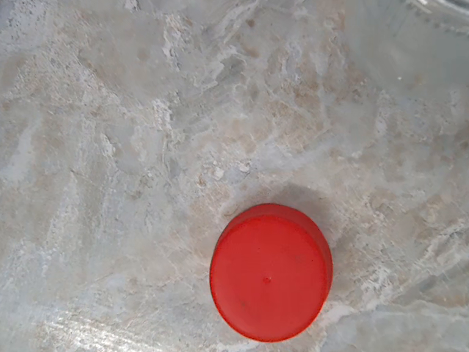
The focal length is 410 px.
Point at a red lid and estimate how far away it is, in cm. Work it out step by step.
Location: (271, 273)
Endpoints: (213, 254), (329, 292)
Size in the image = √((329 − 213)² + (292 − 254)²) = 122 px
True size ≈ 6.6 cm
Depth = focal length × true size ÷ size in the image = 410 × 6.6 ÷ 122 = 22.2 cm
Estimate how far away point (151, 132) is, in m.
0.262
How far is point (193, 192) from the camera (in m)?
0.258
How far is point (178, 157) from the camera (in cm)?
26.0
